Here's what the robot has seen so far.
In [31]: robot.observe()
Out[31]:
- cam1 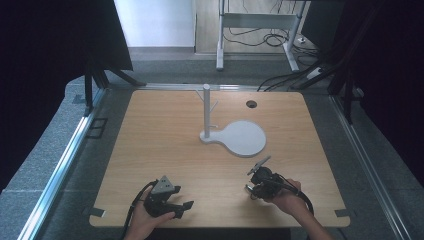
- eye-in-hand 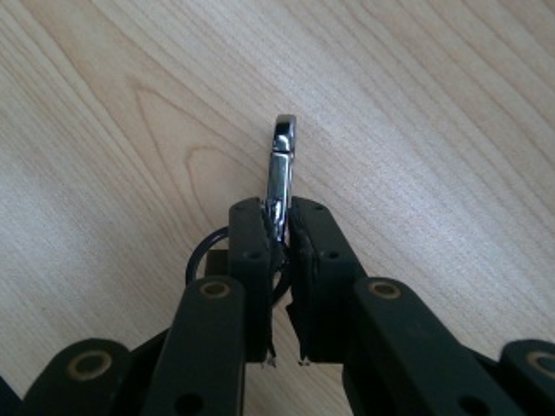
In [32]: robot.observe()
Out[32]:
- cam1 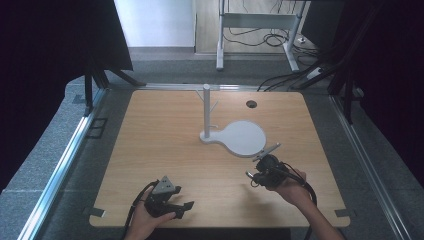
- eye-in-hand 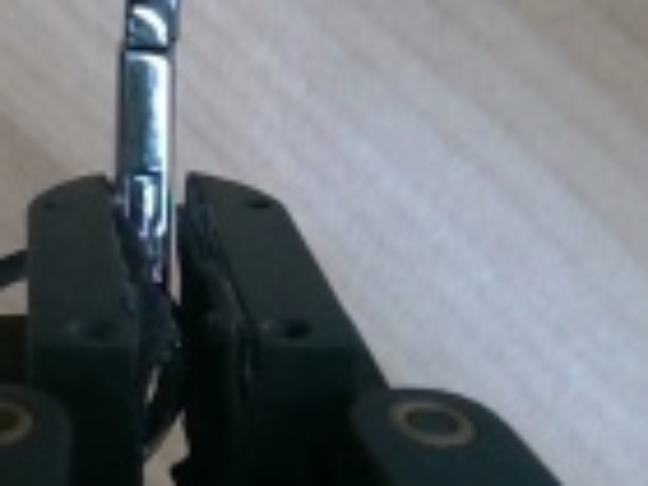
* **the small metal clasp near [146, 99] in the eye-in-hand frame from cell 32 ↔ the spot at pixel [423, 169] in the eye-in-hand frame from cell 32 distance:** 8.9 cm
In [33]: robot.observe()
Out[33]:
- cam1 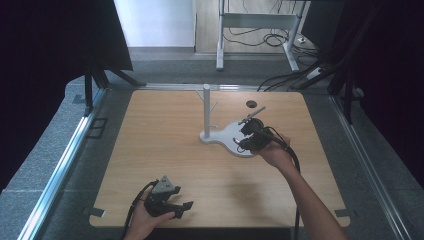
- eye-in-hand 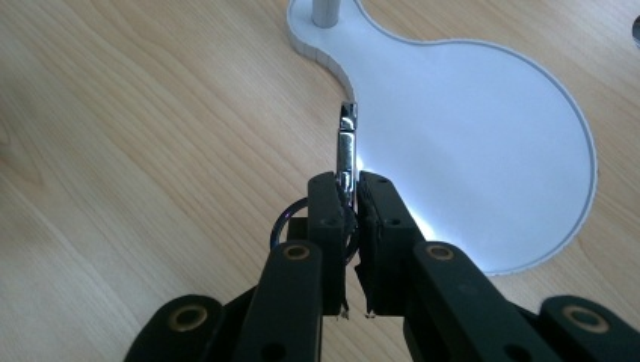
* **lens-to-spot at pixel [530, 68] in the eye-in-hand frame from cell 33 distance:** 24.0 cm
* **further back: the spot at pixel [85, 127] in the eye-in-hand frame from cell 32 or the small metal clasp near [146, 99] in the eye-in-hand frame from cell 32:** the spot at pixel [85, 127] in the eye-in-hand frame from cell 32
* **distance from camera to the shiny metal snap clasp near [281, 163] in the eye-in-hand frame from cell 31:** 9.5 cm
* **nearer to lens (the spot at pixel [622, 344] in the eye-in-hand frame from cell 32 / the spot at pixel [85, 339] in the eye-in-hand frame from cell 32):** the spot at pixel [85, 339] in the eye-in-hand frame from cell 32
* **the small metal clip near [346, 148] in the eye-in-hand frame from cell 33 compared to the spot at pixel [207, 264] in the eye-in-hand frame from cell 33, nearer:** the small metal clip near [346, 148] in the eye-in-hand frame from cell 33
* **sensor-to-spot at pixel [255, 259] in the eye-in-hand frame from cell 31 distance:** 7.7 cm
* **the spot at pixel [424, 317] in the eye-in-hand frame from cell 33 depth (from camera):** 6.7 cm
